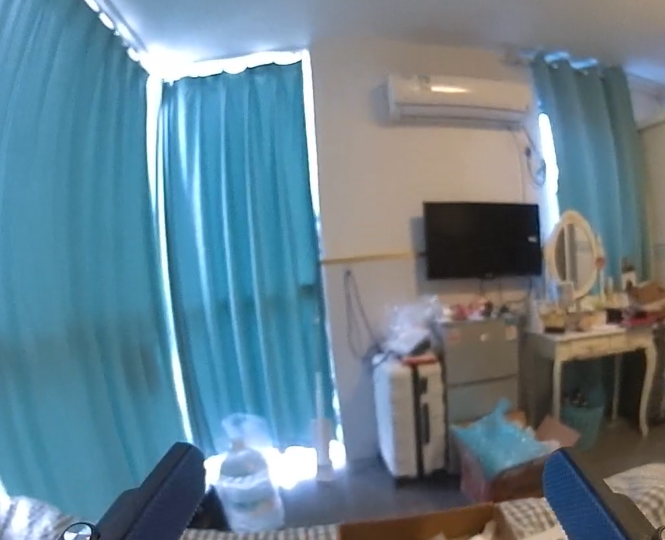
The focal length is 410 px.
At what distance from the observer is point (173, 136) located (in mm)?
2227

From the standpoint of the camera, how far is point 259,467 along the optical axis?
1540 mm

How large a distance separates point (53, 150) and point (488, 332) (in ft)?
6.644

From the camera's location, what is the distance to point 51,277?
3.833 ft

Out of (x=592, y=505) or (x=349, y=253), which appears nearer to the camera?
(x=592, y=505)

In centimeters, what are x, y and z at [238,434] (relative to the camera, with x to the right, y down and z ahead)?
(-50.3, 83.7, 195.9)

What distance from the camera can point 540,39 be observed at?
2.025 m

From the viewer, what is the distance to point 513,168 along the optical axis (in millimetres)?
2220

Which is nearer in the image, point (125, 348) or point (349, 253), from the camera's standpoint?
point (125, 348)

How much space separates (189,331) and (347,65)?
1.780 m

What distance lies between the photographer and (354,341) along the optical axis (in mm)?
2190

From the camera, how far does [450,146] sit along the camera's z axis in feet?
7.271

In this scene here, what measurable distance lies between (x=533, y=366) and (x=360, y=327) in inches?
38.61

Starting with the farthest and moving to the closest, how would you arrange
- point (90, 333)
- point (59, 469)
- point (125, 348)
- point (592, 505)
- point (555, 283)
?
point (555, 283) → point (125, 348) → point (90, 333) → point (59, 469) → point (592, 505)

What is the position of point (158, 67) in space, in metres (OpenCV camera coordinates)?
(-1.095, -1.292, 2.160)

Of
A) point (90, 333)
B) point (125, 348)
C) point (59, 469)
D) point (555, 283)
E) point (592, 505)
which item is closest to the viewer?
point (592, 505)

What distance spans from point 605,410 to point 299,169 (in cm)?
243.2

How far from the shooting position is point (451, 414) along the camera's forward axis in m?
1.790

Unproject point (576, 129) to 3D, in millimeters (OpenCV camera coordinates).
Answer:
(1506, -959, 2156)

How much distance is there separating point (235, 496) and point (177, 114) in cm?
209.9

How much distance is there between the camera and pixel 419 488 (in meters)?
1.759

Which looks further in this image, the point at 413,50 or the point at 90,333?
the point at 413,50

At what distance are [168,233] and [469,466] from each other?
196.0cm
